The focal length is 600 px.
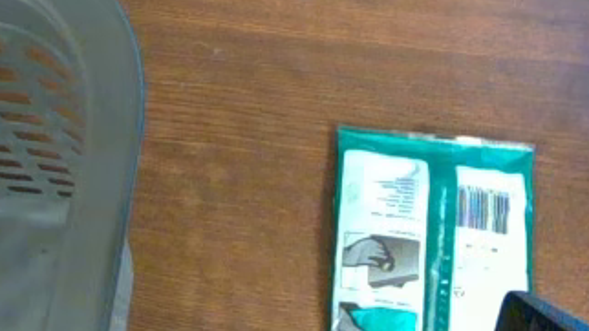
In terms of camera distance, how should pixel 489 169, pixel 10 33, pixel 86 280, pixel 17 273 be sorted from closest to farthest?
pixel 86 280, pixel 10 33, pixel 17 273, pixel 489 169

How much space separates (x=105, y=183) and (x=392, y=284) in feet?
0.997

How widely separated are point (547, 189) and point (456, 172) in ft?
0.250

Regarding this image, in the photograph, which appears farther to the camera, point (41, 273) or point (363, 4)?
point (363, 4)

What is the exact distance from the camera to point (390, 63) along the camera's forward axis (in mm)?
499

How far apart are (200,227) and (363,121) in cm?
15.3

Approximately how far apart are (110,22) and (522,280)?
0.360 m

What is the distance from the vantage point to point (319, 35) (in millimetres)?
502

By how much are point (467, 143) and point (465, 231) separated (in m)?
0.067

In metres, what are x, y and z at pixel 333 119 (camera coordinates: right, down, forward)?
(0.030, -0.037, 0.479)

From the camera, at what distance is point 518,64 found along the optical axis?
507mm

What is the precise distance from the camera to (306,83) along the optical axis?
19.18 inches

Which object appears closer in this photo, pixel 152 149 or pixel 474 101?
pixel 152 149

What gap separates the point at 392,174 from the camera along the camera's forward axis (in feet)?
1.477

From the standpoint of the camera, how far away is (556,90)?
0.503 meters

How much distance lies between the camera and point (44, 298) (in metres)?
0.413

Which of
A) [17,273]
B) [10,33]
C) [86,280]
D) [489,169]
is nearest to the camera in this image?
[86,280]

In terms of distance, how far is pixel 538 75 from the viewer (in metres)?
0.506

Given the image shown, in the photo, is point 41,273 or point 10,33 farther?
point 41,273

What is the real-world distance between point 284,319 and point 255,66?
7.85 inches

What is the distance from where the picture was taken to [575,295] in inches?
17.86

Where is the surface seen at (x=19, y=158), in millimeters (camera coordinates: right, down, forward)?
(-165, -4, 339)

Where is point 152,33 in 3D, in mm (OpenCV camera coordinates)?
(-121, -112, 490)
